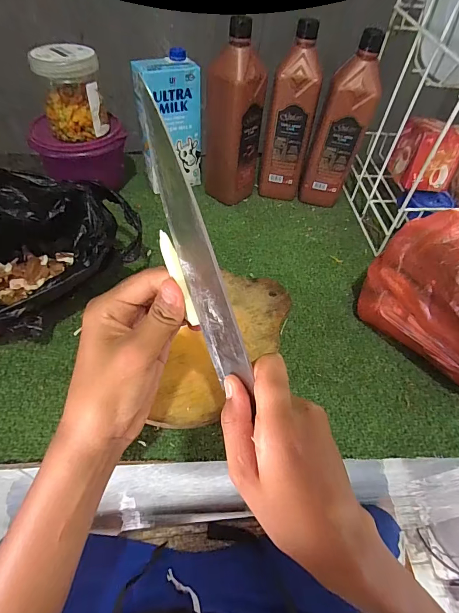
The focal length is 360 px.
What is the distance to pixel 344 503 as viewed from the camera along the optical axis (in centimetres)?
21.8

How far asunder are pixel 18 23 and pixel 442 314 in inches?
52.25

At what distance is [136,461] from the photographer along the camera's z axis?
37.0cm

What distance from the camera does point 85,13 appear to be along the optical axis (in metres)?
1.039

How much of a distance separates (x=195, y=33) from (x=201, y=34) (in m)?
0.019

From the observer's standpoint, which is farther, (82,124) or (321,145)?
(321,145)

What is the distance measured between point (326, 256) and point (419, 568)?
1247mm

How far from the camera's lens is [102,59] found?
44.67 inches

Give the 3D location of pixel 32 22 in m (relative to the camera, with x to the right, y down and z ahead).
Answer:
(-0.557, -0.804, 1.012)

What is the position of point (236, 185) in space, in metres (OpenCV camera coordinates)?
(0.012, -0.212, 0.624)

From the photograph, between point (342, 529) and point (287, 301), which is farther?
point (287, 301)

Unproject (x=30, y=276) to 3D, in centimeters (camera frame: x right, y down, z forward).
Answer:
(-27.8, -4.1, 49.9)

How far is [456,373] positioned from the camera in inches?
16.32

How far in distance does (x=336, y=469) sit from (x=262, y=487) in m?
0.052

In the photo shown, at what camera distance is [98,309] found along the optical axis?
0.226 metres

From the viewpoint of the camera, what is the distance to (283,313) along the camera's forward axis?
1.587ft

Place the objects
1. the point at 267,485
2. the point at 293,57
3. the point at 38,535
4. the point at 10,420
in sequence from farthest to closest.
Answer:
the point at 293,57 → the point at 10,420 → the point at 38,535 → the point at 267,485

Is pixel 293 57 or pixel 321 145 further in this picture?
pixel 321 145

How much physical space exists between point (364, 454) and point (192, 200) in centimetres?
35.3

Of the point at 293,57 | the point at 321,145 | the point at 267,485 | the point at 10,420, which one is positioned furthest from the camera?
the point at 321,145

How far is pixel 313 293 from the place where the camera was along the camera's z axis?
540 millimetres

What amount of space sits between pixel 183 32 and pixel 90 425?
1305 millimetres

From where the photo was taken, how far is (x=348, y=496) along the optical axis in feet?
0.741
